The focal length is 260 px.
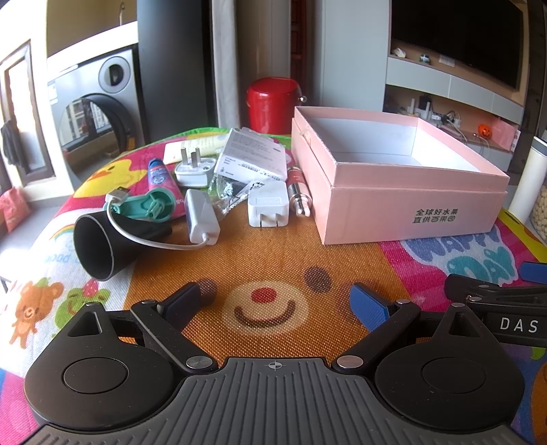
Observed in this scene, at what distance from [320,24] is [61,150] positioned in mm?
1706

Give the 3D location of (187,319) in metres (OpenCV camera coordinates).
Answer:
(-0.043, 0.047, 0.115)

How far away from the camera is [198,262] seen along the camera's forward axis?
0.18 metres

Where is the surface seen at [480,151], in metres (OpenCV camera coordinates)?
(1.801, -0.638, 1.618)

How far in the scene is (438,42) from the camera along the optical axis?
3.979ft

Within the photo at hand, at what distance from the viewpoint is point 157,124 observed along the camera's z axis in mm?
1075

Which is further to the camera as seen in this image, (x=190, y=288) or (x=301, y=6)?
(x=301, y=6)

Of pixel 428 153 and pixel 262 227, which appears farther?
pixel 428 153

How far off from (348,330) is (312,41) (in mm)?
1757

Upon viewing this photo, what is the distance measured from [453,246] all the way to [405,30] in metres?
1.82

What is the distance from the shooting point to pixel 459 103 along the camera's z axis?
1.60 m

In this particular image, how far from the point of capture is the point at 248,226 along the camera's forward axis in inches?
8.46

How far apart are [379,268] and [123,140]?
1225 millimetres

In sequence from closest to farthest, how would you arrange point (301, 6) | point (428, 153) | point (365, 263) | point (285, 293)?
point (285, 293) < point (365, 263) < point (428, 153) < point (301, 6)

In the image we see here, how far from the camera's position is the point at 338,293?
159 mm

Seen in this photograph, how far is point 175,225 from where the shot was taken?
0.21m

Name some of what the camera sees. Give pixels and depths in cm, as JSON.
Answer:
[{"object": "white three-pin plug", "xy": [193, 169], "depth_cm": 26.1}, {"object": "pink tube", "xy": [159, 176], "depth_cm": 25.7}, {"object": "black tube", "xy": [97, 245], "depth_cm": 15.6}, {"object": "white two-pin charger", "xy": [268, 205], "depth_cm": 20.2}, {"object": "red pot", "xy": [272, 104], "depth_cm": 102.8}, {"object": "silver-red cylinder", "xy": [298, 192], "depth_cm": 22.5}]

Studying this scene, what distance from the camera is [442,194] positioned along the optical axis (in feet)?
0.57
